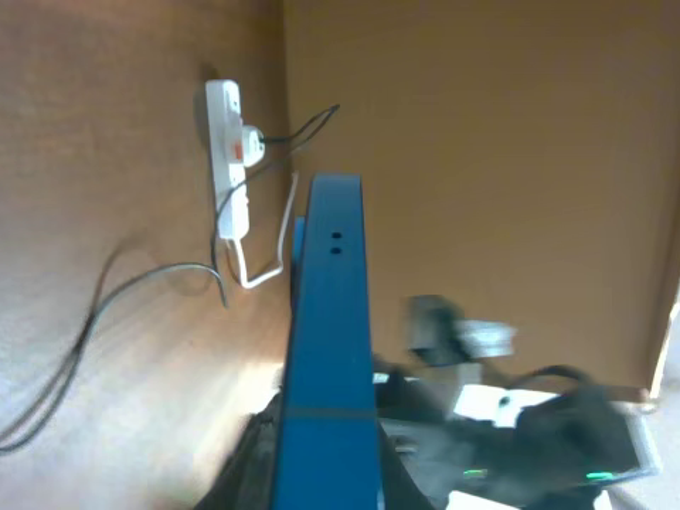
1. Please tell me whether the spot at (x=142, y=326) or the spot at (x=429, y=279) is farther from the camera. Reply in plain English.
Comparing how far the spot at (x=142, y=326) and the spot at (x=429, y=279) are from the camera, the farther is the spot at (x=429, y=279).
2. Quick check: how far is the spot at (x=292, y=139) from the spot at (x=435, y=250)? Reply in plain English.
Between the spot at (x=292, y=139) and the spot at (x=435, y=250), the distance is 38.3 centimetres.
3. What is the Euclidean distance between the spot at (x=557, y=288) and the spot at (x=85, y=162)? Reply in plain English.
Measured in 3D, the distance from the spot at (x=557, y=288) to the spot at (x=85, y=162) is 89.7 centimetres.
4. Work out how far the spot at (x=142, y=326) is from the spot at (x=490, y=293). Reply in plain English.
The actual distance between the spot at (x=142, y=326) and the spot at (x=490, y=293) is close to 74.8 centimetres.
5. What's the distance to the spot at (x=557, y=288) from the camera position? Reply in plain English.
Looking through the camera, the spot at (x=557, y=288) is about 96.0 centimetres away.
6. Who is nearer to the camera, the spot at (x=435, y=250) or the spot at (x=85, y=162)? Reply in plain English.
Of the spot at (x=435, y=250) and the spot at (x=85, y=162), nearest the camera position is the spot at (x=85, y=162).
